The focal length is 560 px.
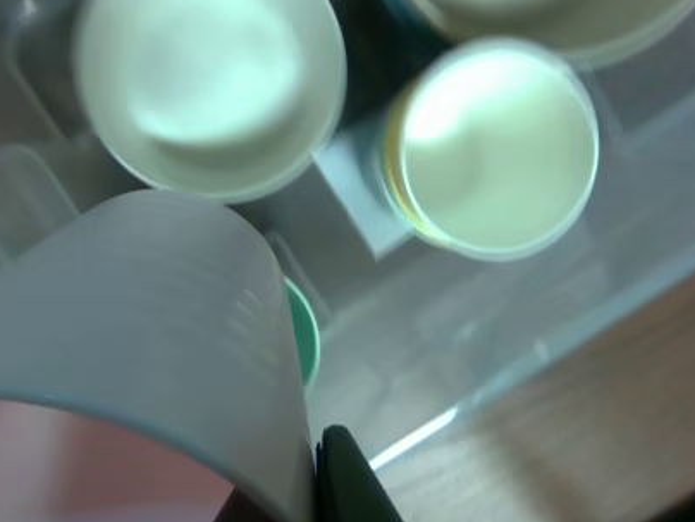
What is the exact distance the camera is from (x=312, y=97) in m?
0.275

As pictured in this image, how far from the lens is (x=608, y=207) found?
364 millimetres

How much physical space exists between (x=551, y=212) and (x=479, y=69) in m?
0.061

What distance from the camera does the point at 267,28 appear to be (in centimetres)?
28.0

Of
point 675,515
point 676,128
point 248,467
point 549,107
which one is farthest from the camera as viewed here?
point 675,515

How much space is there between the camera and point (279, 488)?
7.0 cm

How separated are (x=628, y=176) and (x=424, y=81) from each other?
210mm

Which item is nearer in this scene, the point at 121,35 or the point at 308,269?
the point at 121,35

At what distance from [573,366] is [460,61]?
9.46 inches

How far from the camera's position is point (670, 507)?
40.2cm

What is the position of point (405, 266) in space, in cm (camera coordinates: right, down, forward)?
(3.4, 0.3, 34.6)

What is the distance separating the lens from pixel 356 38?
12.71 inches

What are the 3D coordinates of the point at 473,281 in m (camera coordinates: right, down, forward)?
(0.077, 0.013, 0.355)

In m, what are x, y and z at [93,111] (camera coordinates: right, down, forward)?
(-0.117, -0.069, 0.247)

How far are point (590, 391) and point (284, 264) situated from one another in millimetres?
218

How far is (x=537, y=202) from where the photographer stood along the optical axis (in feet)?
0.738

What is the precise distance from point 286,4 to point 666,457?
1.236ft

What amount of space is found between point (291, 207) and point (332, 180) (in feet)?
0.096

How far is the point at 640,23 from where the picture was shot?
0.256 m

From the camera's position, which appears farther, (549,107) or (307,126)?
(307,126)

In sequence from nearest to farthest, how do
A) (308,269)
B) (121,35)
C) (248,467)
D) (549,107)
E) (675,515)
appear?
1. (248,467)
2. (549,107)
3. (121,35)
4. (308,269)
5. (675,515)

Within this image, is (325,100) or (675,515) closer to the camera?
(325,100)

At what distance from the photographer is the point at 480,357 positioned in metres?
0.362
